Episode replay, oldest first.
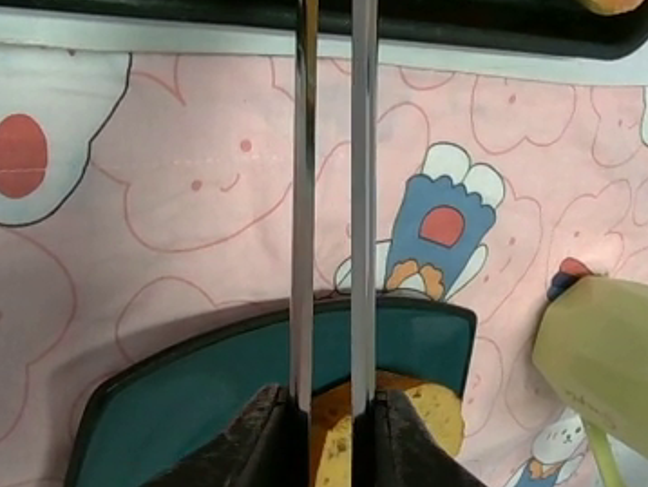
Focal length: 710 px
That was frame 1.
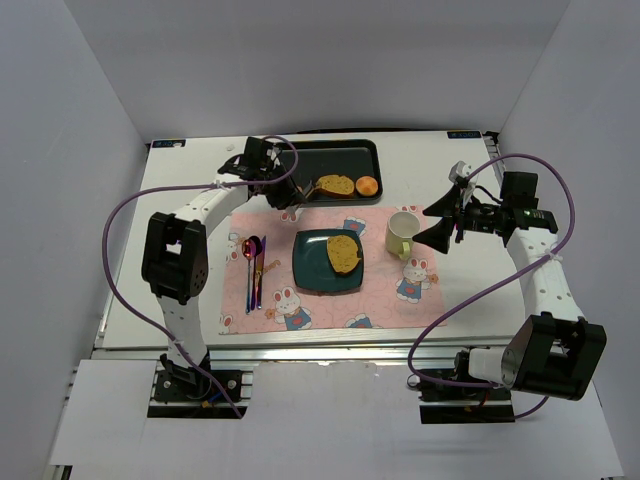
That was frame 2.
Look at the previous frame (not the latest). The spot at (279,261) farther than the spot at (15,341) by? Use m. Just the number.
0.048
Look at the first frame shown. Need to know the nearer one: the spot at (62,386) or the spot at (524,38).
spot at (62,386)
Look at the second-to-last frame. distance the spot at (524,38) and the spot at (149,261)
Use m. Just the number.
0.156
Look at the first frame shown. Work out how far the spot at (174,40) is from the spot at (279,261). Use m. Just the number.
0.084
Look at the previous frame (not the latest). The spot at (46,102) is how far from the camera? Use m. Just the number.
0.194
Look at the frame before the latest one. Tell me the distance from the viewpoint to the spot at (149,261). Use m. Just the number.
0.227
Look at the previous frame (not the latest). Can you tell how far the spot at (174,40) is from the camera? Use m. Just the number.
0.210
